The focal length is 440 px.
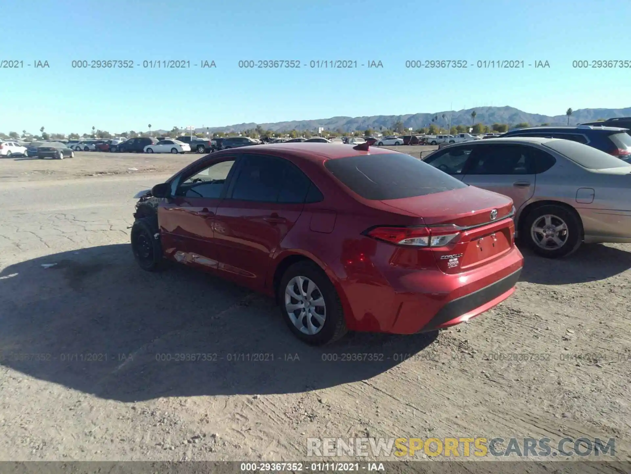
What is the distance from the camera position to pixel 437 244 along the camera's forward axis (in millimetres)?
3172

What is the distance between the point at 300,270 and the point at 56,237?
5.69 metres

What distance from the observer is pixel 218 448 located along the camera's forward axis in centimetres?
266

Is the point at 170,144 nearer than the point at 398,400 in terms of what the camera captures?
No

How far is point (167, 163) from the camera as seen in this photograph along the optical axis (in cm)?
2884

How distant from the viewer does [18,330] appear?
13.7ft

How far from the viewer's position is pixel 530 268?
5.62m

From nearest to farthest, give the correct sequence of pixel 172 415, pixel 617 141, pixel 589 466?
pixel 589 466 < pixel 172 415 < pixel 617 141

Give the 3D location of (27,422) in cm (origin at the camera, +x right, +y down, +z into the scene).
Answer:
(-190, 122, 291)

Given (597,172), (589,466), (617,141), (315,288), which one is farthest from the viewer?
(617,141)

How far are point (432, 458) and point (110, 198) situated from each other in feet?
38.4

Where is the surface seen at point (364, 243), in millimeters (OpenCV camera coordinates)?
(361, 45, 3270)

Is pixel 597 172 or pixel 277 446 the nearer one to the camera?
pixel 277 446

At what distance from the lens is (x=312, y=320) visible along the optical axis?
3.76m

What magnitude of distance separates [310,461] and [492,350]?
195 centimetres

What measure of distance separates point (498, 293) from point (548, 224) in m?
2.89

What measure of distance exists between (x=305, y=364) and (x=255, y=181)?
1.79m

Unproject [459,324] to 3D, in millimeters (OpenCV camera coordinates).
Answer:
(1146, 693, 3520)

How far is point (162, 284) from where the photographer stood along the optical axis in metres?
5.31

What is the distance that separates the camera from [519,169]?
6324 mm

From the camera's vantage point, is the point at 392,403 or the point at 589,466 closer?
the point at 589,466

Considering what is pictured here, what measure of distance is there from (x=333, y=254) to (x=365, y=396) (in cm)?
106

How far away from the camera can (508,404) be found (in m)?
3.04
